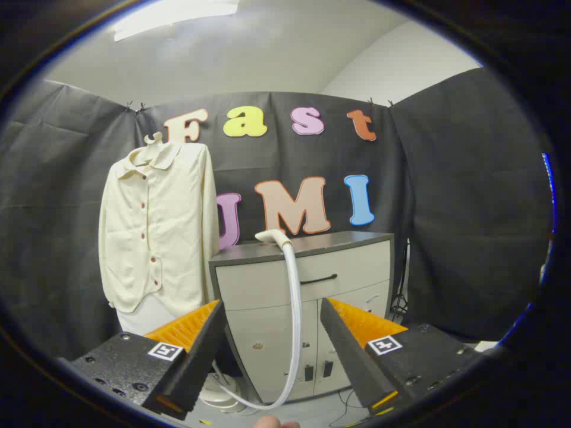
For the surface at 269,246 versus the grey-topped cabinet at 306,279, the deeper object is the surface at 269,246.
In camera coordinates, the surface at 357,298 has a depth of 20 inches.
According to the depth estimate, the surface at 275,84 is 68 inches from the camera.
